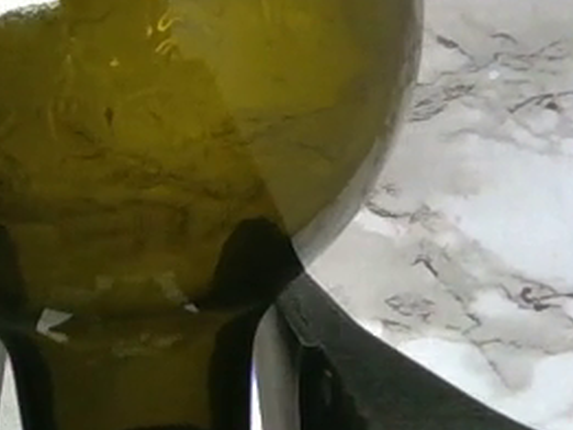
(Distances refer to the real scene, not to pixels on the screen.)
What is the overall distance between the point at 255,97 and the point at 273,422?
0.05 metres

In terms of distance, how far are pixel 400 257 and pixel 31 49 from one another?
0.695 ft

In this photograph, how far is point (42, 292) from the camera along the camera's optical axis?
0.09 meters

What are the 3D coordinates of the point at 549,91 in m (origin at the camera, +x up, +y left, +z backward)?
(0.036, -0.074, -0.281)

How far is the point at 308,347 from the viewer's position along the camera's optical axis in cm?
10.3

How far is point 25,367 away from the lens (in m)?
0.11

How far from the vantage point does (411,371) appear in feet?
0.32

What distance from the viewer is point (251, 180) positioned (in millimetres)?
89

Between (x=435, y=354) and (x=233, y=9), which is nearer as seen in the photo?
(x=233, y=9)

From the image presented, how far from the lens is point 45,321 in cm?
9.7

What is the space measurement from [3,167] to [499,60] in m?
0.21

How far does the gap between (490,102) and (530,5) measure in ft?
0.10

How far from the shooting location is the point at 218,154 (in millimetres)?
86

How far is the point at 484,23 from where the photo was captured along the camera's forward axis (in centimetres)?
27.5

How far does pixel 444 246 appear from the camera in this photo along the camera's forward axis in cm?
28.4

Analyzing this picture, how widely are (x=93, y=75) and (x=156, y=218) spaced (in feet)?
0.05

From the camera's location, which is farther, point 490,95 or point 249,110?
point 490,95

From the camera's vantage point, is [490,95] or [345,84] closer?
[345,84]

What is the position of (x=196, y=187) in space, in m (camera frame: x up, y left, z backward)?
(0.003, 0.008, -0.087)

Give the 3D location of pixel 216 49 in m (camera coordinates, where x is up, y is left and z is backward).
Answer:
(0.015, 0.006, -0.083)
